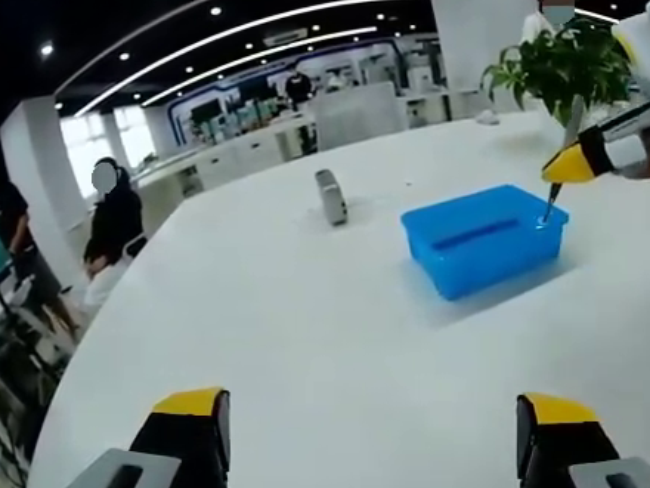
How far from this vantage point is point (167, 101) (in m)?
4.657

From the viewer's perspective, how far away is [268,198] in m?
0.775

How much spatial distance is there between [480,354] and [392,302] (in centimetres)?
11.4

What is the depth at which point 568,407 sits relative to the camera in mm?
69

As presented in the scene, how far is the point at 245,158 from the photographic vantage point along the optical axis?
2579mm

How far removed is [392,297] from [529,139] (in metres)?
0.698

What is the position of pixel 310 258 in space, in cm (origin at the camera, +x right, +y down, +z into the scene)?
(-2.0, 2.0, 44.9)

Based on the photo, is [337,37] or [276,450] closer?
[276,450]

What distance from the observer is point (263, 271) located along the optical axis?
0.455 m

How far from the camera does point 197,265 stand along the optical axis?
55.0cm

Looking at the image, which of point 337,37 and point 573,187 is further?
point 337,37

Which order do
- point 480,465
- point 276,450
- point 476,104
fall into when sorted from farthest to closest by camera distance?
point 476,104, point 276,450, point 480,465

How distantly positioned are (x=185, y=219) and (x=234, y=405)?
0.719 metres

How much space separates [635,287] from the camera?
0.197m

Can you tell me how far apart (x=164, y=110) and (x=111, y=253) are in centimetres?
452.6

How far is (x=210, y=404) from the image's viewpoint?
90 mm

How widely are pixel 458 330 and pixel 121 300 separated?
0.593m

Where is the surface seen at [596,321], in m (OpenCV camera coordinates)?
(0.240, 0.073, 0.195)

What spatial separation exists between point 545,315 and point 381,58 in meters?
5.368

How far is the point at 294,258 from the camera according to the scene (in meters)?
0.464

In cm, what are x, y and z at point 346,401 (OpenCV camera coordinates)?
(1.4, 12.8, 23.0)

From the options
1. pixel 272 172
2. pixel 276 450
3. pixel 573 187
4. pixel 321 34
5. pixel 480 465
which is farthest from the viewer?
pixel 321 34

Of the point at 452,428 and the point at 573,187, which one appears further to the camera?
the point at 573,187
